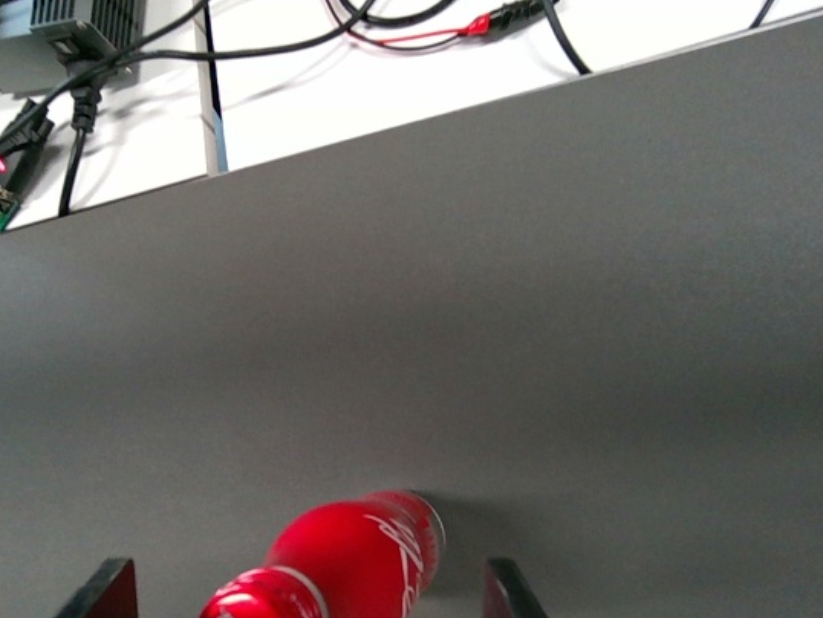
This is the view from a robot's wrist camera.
Relative to the gripper, how far over to the left or right is the bottle seen at (334, 592)?
Answer: Right: 0.8 centimetres.
